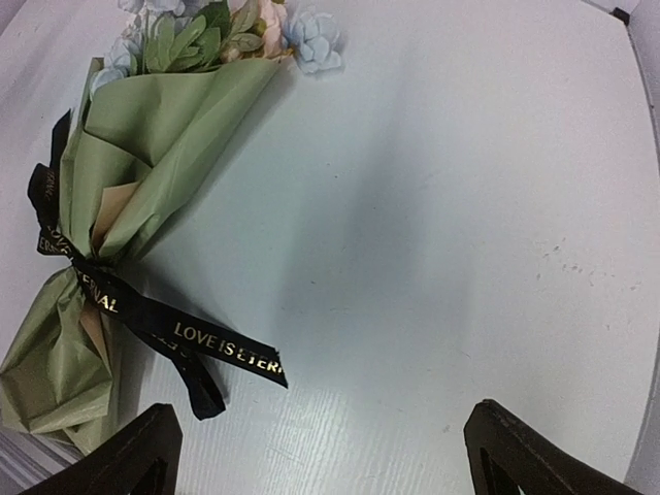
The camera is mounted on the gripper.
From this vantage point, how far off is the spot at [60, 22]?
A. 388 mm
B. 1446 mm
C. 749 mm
A
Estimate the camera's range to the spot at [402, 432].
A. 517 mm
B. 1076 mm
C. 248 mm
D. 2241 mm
C
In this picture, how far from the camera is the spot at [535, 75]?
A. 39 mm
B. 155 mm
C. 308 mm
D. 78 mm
C
